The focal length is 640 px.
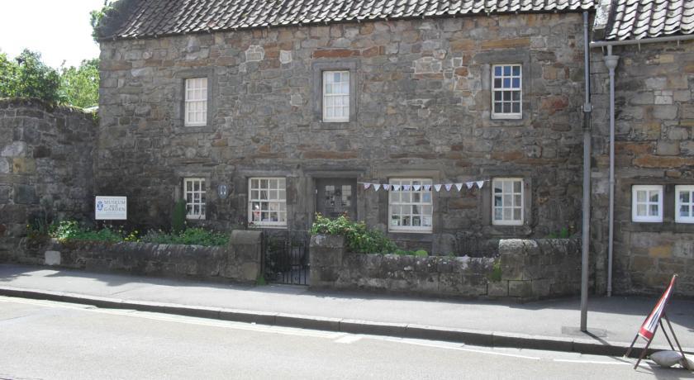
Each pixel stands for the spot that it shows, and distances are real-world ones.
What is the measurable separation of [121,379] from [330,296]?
213 inches

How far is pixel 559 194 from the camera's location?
1449 cm

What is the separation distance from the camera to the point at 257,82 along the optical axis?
16781 millimetres

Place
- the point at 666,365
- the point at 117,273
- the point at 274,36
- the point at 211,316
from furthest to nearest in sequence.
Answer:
the point at 274,36, the point at 117,273, the point at 211,316, the point at 666,365

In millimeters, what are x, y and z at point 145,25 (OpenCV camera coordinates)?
(-5658, -4635, 17922)

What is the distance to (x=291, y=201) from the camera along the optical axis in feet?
53.9

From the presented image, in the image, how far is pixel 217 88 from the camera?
17.1m

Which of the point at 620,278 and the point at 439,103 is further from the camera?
the point at 439,103

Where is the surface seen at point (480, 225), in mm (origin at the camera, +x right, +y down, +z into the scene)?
(3131, 824, 14953)

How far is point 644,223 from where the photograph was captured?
1209 centimetres

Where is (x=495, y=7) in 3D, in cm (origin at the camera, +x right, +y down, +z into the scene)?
(342, -422, 1468)

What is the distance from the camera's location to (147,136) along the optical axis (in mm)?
17891

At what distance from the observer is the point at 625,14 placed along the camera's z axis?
12789 millimetres

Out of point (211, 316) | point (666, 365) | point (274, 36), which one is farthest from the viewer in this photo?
point (274, 36)

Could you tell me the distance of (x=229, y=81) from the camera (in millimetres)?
17031

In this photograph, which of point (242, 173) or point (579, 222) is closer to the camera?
point (579, 222)

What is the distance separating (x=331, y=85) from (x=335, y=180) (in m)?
2.43

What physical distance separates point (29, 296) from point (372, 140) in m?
8.26

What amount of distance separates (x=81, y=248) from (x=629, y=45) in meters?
12.4

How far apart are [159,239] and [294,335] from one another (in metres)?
6.74

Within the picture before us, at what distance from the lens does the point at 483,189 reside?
1497cm

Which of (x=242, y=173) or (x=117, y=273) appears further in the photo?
(x=242, y=173)

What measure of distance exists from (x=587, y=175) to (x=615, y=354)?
255cm
